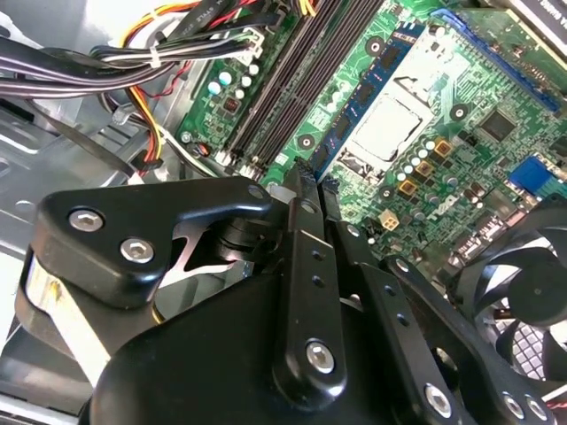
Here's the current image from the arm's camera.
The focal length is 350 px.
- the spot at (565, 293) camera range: 18 cm
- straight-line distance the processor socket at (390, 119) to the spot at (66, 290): 22 cm
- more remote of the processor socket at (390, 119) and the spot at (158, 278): the processor socket at (390, 119)
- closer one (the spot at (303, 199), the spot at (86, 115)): the spot at (303, 199)
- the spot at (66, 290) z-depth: 7 cm
